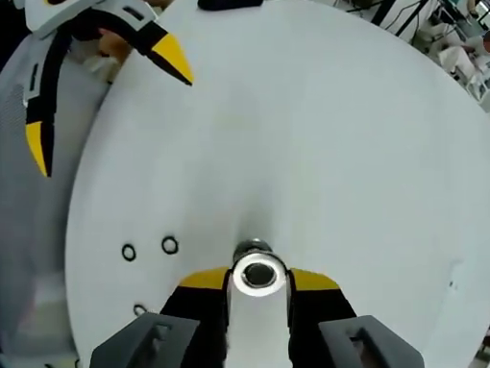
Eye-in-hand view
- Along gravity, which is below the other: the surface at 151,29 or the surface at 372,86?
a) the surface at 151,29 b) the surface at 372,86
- b) the surface at 372,86
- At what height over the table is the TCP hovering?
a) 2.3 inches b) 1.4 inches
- a) 2.3 inches
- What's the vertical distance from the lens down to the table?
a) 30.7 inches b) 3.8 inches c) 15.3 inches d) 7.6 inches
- d) 7.6 inches
